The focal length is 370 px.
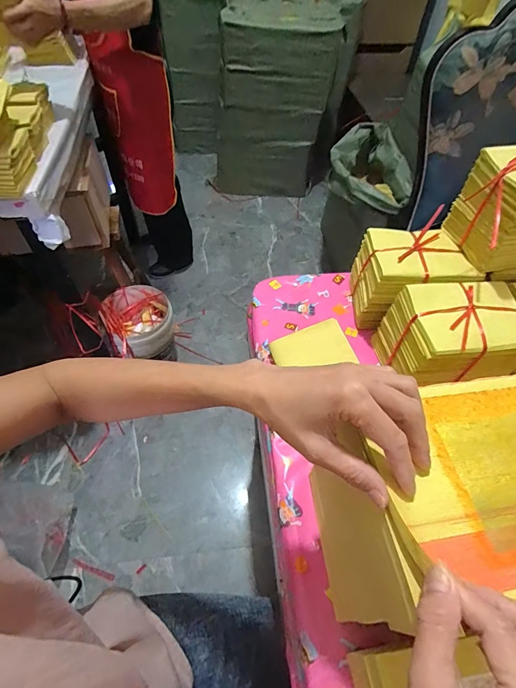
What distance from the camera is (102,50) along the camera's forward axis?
41.02 inches

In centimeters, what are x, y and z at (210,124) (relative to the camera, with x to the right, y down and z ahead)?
(-25.0, -116.6, 194.9)

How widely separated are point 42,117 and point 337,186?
0.940 meters

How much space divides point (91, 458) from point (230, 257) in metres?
1.084

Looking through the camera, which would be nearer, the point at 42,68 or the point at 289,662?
the point at 289,662

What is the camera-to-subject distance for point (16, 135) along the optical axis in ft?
2.301

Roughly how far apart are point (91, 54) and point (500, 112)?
1.176 m

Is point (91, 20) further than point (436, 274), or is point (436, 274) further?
point (91, 20)

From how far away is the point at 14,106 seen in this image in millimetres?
793

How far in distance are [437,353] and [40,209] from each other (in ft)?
2.626

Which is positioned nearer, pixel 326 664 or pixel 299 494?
pixel 326 664

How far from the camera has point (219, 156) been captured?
80.16 inches

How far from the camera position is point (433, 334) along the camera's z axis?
0.483 metres

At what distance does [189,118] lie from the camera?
6.621 ft

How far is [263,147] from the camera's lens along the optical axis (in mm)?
1895

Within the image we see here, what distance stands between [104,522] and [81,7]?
1341 mm

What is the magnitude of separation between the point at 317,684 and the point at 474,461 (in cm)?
29.5

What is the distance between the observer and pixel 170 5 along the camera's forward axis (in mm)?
1731

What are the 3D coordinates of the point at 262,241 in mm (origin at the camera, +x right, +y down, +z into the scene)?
(23, -521, 1876)

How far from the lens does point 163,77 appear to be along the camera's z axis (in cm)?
112.3

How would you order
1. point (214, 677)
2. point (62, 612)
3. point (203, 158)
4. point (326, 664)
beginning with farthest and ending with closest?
point (203, 158)
point (214, 677)
point (326, 664)
point (62, 612)

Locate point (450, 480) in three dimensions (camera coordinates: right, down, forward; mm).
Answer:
(141, 101, 270)

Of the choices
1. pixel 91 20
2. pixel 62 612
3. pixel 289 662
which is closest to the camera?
pixel 62 612
